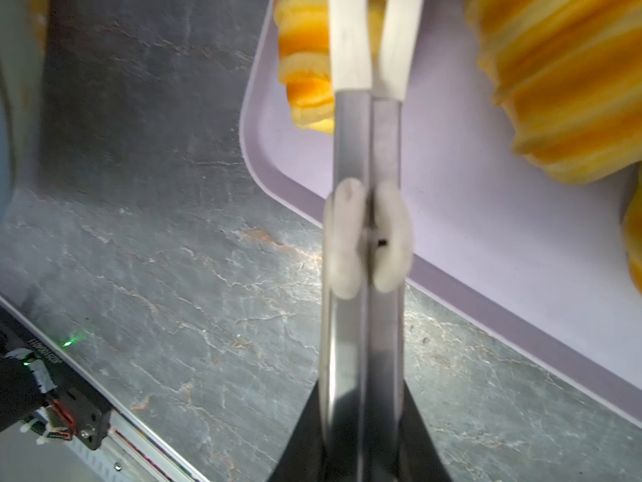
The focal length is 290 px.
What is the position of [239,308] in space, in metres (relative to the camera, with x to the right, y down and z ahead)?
(-0.058, 0.047, 0.226)

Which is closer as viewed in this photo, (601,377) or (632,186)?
(632,186)

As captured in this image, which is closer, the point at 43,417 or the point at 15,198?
the point at 15,198

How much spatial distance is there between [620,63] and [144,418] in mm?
420

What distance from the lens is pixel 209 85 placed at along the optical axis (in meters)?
0.189

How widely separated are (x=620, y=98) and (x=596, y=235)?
0.064 m

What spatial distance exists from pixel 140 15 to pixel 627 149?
269mm

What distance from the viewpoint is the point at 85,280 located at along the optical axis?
0.992 feet

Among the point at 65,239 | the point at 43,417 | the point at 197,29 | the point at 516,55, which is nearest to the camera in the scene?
the point at 516,55

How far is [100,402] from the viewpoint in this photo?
0.344 meters

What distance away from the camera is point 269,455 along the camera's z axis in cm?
25.4

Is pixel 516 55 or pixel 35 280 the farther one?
pixel 35 280

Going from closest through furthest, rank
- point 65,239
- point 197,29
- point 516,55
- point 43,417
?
point 516,55 → point 197,29 → point 65,239 → point 43,417

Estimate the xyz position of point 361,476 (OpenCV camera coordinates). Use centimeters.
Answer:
(0.9, 4.8, 6.4)

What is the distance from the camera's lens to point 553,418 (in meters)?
0.146

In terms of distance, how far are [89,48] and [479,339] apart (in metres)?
0.320

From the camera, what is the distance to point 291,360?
21.7 cm

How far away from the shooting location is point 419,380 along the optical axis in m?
0.176

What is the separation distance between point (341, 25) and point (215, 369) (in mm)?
256

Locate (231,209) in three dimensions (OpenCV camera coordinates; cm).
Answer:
(-5.9, -2.1, 20.6)

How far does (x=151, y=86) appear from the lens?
20.9 cm

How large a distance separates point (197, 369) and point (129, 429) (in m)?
0.149

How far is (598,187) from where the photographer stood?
0.111m
